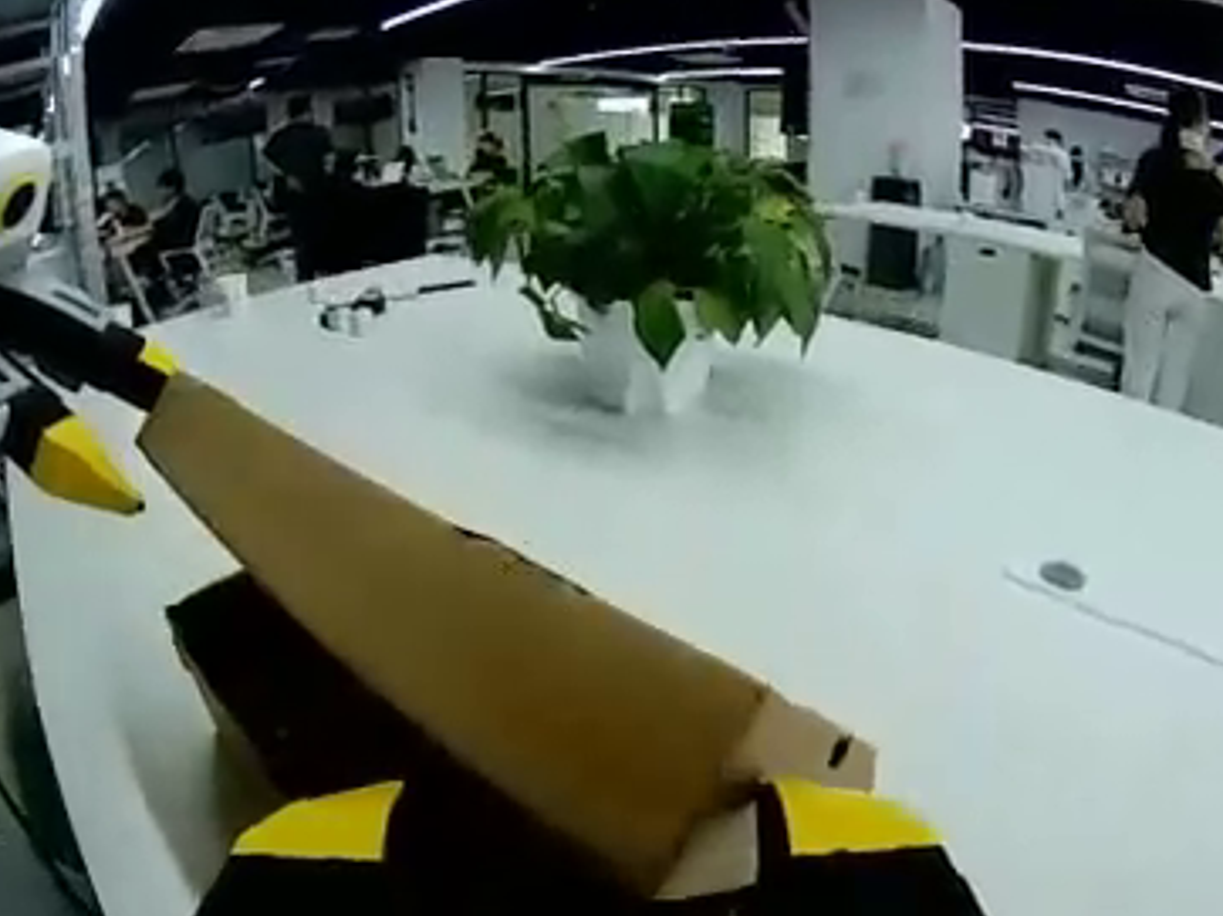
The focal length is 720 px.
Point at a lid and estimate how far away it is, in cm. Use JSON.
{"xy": [474, 643], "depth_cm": 13.0}
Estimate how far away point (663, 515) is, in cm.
56.2
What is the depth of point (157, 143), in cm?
503.4
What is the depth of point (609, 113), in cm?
543.5
